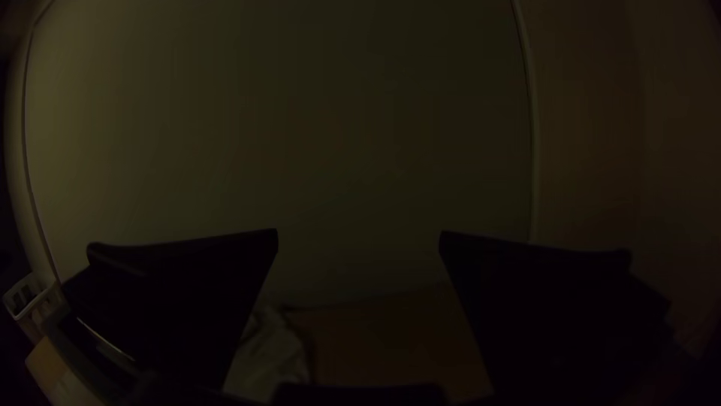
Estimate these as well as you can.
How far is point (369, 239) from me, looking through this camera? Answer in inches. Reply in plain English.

Point (369, 239) sits about 20.7 in away.

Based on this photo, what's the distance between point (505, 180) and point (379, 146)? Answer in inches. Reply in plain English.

I get 12.8 in.

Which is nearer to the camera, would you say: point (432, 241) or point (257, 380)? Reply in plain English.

Point (257, 380), I think.

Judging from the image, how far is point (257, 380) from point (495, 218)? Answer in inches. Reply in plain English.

They're about 24.2 in apart.

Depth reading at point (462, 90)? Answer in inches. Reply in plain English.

About 20.0 in.

